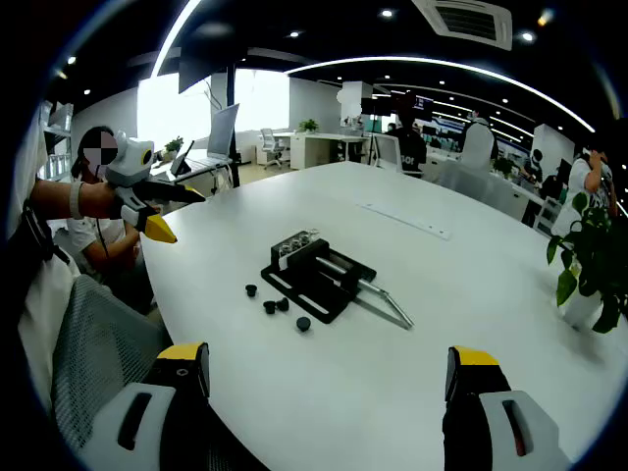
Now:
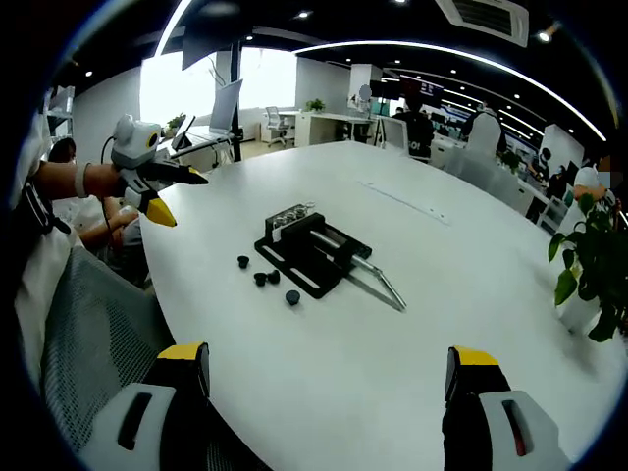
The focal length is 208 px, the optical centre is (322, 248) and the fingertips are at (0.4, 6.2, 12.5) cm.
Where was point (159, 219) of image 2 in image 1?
[158, 236]
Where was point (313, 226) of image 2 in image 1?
[318, 252]
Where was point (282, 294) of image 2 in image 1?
[293, 321]
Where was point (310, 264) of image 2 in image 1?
[318, 290]
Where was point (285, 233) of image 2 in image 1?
[291, 260]
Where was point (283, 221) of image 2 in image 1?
[288, 249]
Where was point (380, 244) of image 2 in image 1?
[383, 266]
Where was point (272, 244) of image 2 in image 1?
[279, 272]
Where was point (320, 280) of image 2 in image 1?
[328, 305]
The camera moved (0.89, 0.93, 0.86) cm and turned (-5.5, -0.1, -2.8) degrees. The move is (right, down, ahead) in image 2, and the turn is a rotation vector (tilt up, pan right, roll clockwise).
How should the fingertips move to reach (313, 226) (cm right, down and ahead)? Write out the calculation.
Same point in image 1: (318, 252)
Lens distortion: small
With the camera's turn undone = (318, 252) rotated by (5.5, 0.1, 2.8) degrees = (319, 232)
Shift in x = 319 - 313 = 6 px, too small to triangulate
Depth ≈ 33.9 cm
Right of the camera = (x - centre x) · depth / focal length = (313 - 322) · 33.9 / 208 = -1.5 cm
Down from the camera = (y - centre y) · depth / focal length = (226 - 248) · 33.9 / 208 = -3.6 cm
From the fingertips = (right, down, depth) - fingertips = (-1.5, -3.6, 33.9) - (0.4, 6.2, 12.5) = (-1.9, -9.8, 21.4) cm
Would closing now pinch that exact spot? no
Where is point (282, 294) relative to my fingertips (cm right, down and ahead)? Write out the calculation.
Same point in image 1: (293, 321)
Lens distortion: small
With the camera's turn undone = (293, 321) rotated by (5.5, 0.1, 2.8) degrees = (291, 298)
Shift in x = 291 - 282 = 9 px, too small to triangulate
Depth ≈ 26.7 cm
Right of the camera ≈ -5.4 cm
Down from the camera ≈ 6.2 cm
From the fingertips = (right, down, depth) - fingertips = (-5.4, 6.2, 26.7) - (0.4, 6.2, 12.5) = (-5.8, 0.0, 14.2) cm
Would closing now pinch that exact spot? no
